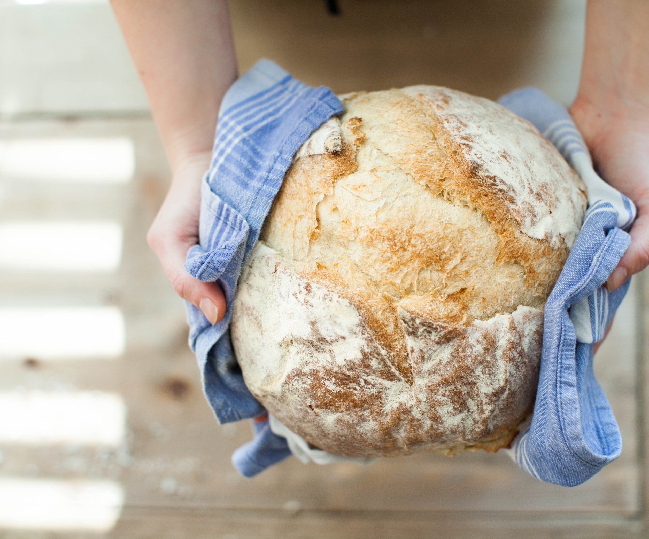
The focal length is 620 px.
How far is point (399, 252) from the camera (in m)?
0.38
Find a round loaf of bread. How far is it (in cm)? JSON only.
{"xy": [407, 275], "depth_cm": 38.2}
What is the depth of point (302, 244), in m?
0.40
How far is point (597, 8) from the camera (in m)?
0.48
